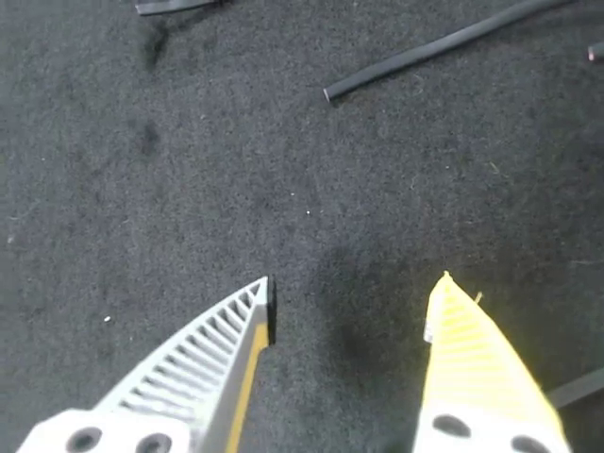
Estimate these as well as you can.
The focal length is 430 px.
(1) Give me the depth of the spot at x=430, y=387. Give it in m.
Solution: 0.086 m
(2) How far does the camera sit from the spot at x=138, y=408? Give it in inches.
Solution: 3.2 in
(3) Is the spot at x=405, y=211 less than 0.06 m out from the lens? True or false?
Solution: false
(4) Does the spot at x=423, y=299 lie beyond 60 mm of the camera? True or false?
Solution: true
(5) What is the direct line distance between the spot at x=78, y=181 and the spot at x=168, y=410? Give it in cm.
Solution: 13.9 cm
